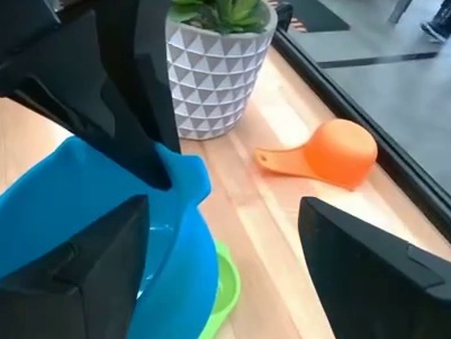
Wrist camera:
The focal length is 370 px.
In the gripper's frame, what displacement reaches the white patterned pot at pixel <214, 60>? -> 0.9 cm to the right, 2.3 cm up, 22.8 cm forward
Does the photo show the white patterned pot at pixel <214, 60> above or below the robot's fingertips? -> above
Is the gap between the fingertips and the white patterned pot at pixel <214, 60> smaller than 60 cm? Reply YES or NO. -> YES
